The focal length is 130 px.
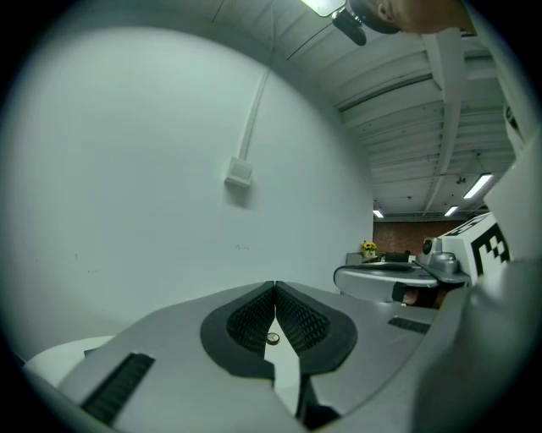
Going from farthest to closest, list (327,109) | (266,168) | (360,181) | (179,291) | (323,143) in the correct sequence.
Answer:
(360,181), (327,109), (323,143), (266,168), (179,291)

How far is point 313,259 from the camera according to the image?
0.72m

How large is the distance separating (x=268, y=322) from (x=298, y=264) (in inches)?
23.44

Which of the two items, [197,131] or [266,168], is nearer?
[197,131]

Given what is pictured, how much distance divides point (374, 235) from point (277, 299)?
6250 millimetres

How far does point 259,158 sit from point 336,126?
1.05 metres

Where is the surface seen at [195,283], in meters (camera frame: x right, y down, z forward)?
(-0.261, 0.224, 0.365)

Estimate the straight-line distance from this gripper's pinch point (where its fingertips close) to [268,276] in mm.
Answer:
473

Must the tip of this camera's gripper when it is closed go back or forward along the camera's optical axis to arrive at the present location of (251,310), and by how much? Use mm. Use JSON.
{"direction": "back", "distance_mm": 40}

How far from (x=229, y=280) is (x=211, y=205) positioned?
282 millimetres

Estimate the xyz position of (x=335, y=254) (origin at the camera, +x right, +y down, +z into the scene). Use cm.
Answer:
(46.9, 27.4, 87.5)

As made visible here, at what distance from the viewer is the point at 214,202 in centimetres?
41.6

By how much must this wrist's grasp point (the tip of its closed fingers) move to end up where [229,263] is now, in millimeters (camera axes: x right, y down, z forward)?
(-167, 115, 328)

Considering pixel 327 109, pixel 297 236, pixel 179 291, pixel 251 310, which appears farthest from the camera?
pixel 327 109

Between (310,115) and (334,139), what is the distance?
33.6 cm

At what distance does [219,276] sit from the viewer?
0.41 m

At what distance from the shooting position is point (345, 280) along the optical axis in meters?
0.11

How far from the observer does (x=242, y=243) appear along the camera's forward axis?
0.47m

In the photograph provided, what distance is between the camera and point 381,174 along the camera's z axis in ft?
6.70

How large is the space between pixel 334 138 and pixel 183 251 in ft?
4.29

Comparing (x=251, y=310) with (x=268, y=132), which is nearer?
(x=251, y=310)

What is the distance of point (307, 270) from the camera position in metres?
0.69

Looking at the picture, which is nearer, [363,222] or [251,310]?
[251,310]

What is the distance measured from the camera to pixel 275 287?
0.10m

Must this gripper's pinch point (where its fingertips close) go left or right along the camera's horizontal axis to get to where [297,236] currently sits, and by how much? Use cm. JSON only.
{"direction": "right", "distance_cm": 12.0}

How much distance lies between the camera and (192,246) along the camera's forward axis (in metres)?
0.37

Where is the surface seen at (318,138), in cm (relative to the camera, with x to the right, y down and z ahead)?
(32.9, -56.7, 79.8)
